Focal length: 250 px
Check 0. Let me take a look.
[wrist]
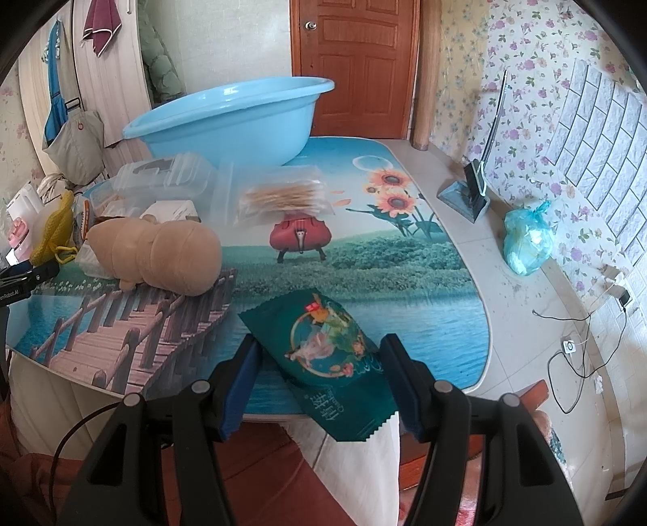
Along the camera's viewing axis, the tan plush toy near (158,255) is 11cm out.
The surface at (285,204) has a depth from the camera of 18cm.
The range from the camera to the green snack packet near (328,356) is 10cm.
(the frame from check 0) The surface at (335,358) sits 10cm from the camera.
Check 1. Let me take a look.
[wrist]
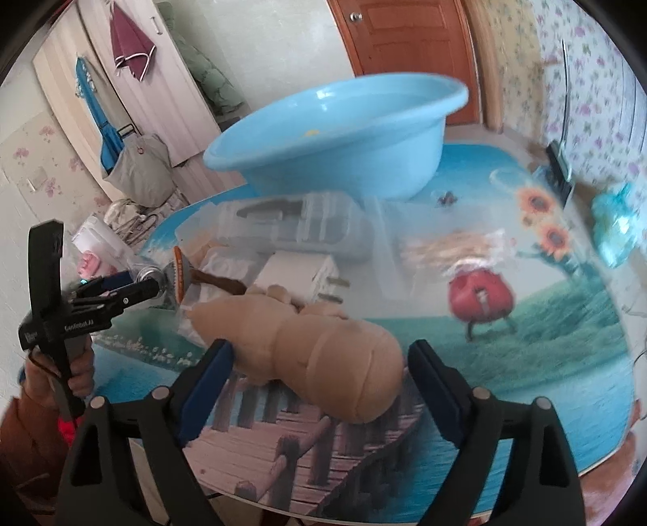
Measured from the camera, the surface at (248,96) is 119cm away.
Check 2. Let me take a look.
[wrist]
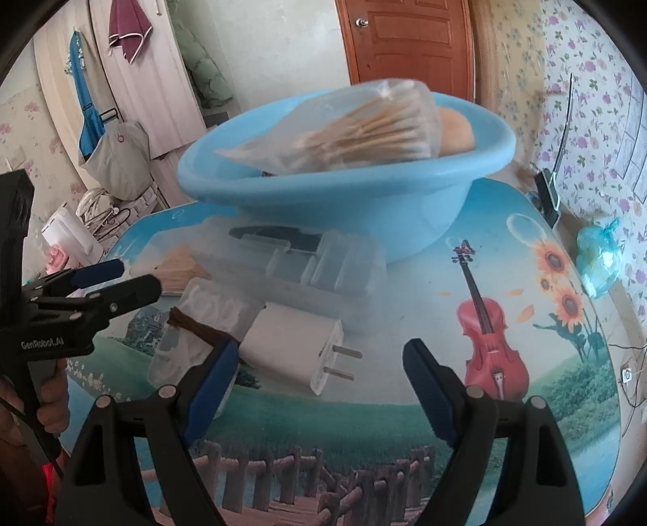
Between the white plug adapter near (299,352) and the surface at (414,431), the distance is 7cm.
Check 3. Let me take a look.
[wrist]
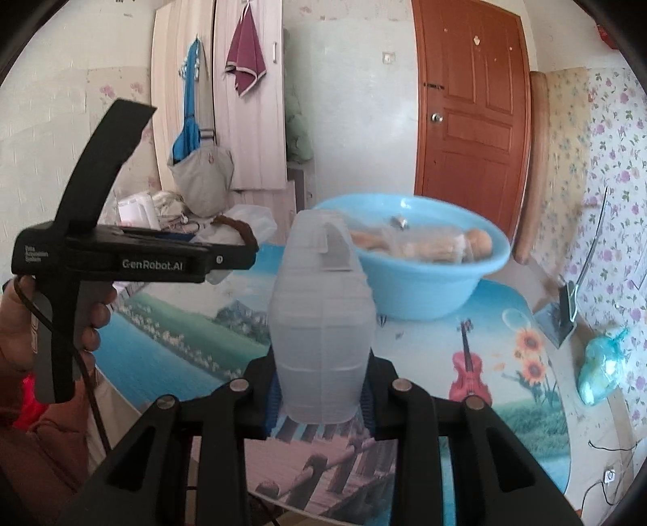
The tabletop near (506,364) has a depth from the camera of 19cm.
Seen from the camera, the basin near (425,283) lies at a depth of 20cm.
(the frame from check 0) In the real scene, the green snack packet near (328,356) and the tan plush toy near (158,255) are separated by 10cm, point to point.
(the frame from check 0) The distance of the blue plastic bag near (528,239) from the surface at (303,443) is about 107cm.
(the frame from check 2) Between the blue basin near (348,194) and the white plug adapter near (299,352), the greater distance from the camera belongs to the white plug adapter.
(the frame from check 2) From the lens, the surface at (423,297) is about 15cm away.
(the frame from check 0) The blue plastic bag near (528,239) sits 73cm from the camera.
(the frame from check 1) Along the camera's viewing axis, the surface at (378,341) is 9cm out.
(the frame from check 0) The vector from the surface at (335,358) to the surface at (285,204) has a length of 12cm.
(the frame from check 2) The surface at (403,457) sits 9cm from the camera.
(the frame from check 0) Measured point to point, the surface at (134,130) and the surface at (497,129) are 149cm apart.
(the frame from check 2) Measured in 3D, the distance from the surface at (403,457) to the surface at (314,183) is 13cm.
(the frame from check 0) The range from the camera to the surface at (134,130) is 14cm.
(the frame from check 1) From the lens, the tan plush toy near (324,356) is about 9cm away.
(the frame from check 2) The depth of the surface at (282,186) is 8cm.
